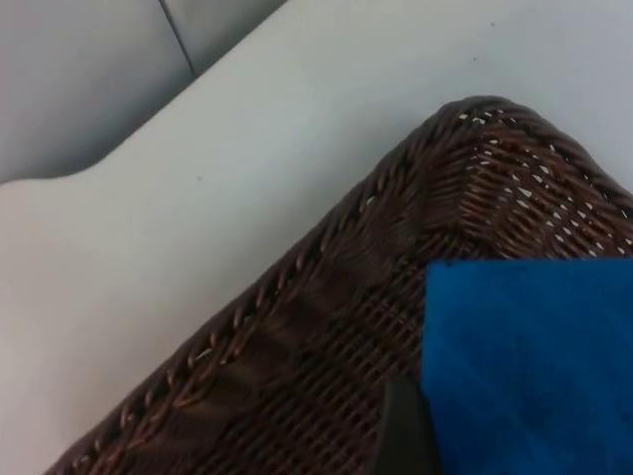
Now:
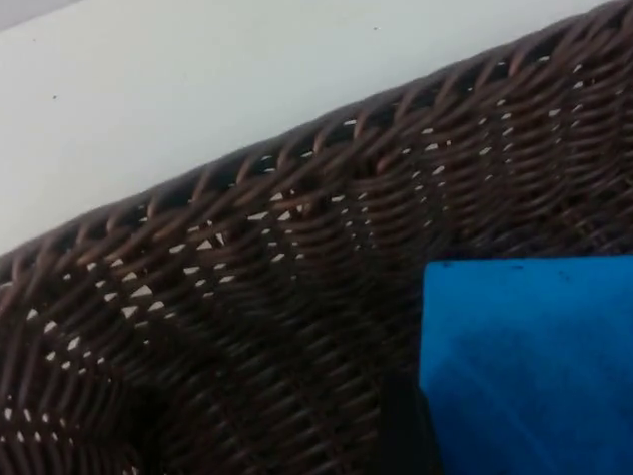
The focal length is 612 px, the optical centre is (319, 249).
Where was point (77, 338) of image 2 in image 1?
out of view
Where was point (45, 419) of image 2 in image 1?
out of view
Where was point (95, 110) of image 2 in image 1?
[4, 315]
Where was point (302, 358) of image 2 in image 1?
[229, 462]
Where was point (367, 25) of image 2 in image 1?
[191, 175]
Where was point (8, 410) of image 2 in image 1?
out of view
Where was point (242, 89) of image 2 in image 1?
[114, 260]
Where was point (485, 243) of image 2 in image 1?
[324, 338]
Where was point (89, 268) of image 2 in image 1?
out of view
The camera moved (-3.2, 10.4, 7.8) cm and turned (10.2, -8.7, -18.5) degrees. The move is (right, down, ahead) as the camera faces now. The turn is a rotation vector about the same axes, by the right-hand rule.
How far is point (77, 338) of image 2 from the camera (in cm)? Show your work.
Same point in image 1: out of view, so can't triangulate
Depth ≈ 17.2 cm
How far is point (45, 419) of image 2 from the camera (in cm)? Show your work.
Same point in image 1: out of view, so can't triangulate
Depth ≈ 16.0 cm
